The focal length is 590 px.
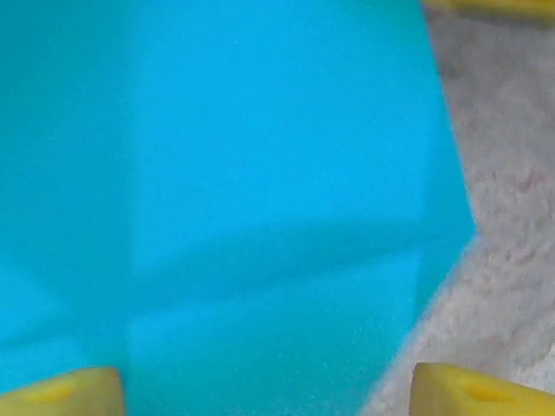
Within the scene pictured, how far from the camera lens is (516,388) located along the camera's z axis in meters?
0.081

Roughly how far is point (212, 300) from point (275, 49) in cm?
4.1

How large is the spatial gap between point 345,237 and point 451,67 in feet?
0.273

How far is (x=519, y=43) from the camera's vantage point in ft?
0.551

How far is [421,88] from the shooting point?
0.092 metres

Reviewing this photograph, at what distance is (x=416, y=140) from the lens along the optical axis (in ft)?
0.305

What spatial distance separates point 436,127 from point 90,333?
6.6 cm

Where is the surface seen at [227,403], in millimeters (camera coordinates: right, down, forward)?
(-8, 32, 98)

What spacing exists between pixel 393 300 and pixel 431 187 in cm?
1.9

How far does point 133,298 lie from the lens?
9.7cm

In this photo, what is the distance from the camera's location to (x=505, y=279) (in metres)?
0.165

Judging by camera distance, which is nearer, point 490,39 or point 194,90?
point 194,90

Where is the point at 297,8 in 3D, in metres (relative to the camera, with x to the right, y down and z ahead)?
(0.003, -0.031, 0.090)

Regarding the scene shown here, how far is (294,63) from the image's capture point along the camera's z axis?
0.091 m

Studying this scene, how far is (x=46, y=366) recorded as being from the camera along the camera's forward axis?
0.326ft

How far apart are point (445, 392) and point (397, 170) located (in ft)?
0.110

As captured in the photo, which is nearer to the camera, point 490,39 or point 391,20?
point 391,20

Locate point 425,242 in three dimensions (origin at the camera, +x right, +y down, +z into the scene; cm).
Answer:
(2.4, 0.5, 9.4)

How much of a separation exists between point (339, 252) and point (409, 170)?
0.017 metres

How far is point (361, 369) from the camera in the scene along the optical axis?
0.097 metres

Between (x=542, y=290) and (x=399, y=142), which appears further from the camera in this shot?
(x=542, y=290)
